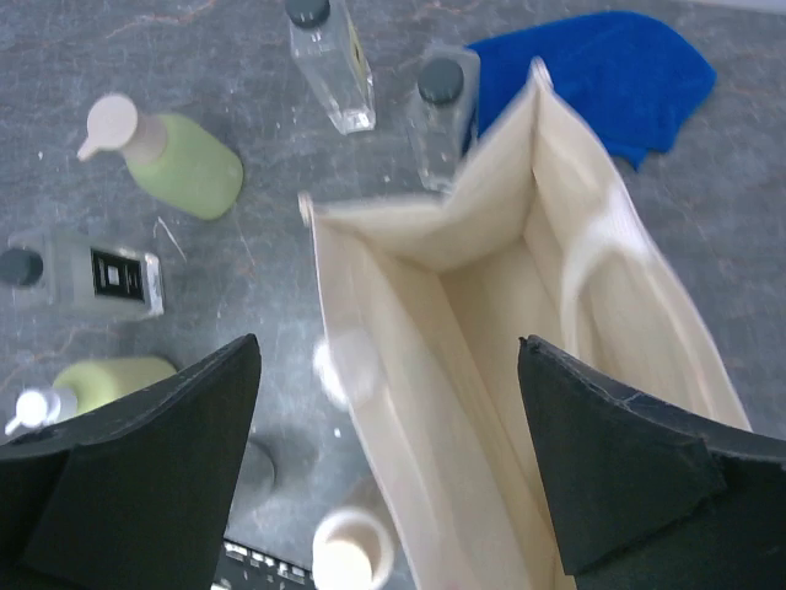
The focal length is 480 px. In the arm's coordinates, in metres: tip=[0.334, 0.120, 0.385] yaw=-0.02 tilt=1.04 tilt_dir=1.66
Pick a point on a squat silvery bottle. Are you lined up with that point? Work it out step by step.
Squat silvery bottle: pixel (328, 55)
Going straight down, the gripper lands at: (450, 359)
Gap right in the picture ≈ -0.091 m
Gap up in the picture ≈ 0.255 m
Picture right, in the arm's axes = (cos(yaw), sin(yaw)) = (cos(-0.02), sin(-0.02)) = (1.000, -0.020)
Picture up, in the arm's axes = (-sin(yaw), cos(yaw)) = (0.020, 1.000)
Move = gap right × picture right + gap up × picture up = -0.091 × (1.000, -0.020) + 0.255 × (0.020, 1.000) = (-0.086, 0.257) m
New position = tip + move = (0.334, 0.120) + (-0.086, 0.257) = (0.248, 0.377) m
Distance to move = √((-0.086)² + 0.257²) = 0.271 m
Lined up (within 0.02 m)? 0.271 ≥ 0.02, so no
